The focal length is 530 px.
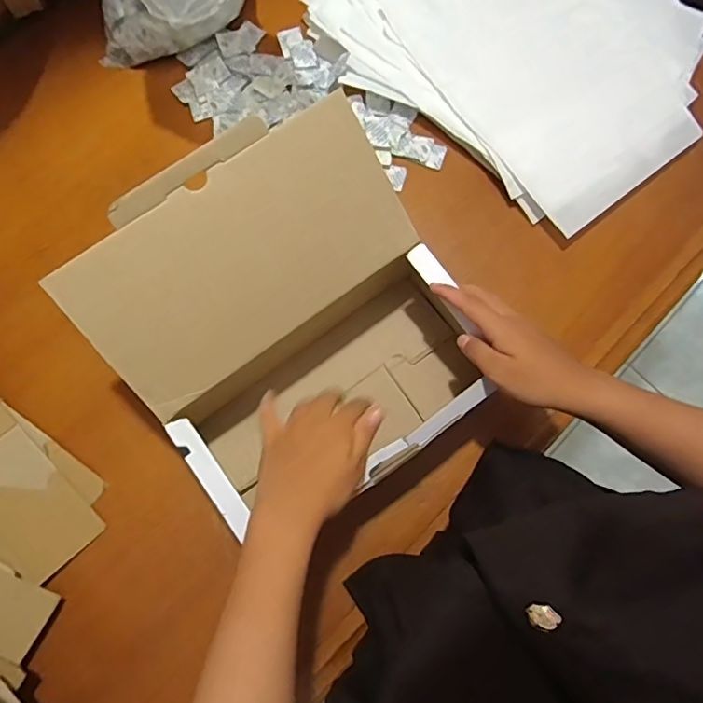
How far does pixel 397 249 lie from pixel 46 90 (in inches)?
18.54

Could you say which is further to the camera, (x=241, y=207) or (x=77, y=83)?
(x=77, y=83)

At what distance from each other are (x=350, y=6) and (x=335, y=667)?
69.0cm

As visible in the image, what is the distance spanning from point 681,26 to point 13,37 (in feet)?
2.597

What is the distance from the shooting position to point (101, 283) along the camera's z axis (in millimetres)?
405

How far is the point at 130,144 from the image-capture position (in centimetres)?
60.6

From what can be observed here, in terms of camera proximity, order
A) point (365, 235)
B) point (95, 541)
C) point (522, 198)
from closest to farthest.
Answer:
point (365, 235)
point (95, 541)
point (522, 198)

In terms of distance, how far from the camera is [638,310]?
22.76 inches

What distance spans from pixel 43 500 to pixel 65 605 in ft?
0.333

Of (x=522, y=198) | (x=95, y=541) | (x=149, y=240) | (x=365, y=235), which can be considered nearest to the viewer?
(x=149, y=240)

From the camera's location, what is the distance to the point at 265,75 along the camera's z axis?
611 millimetres

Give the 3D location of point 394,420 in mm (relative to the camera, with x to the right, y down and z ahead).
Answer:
(44, 69, 537)

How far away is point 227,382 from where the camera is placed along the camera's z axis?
0.466 meters

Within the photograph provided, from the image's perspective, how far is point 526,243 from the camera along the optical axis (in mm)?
591

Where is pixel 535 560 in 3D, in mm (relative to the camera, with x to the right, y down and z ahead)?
(89, 101, 258)

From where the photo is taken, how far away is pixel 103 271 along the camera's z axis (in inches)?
15.86

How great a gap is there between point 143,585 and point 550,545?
41.4 cm

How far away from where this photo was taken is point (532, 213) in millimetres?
584

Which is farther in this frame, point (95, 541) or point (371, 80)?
point (371, 80)

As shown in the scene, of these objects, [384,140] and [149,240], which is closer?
[149,240]

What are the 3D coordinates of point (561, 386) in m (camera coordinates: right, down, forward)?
(0.163, 0.027, 0.413)

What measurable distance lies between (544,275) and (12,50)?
0.695 meters

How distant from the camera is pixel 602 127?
598mm
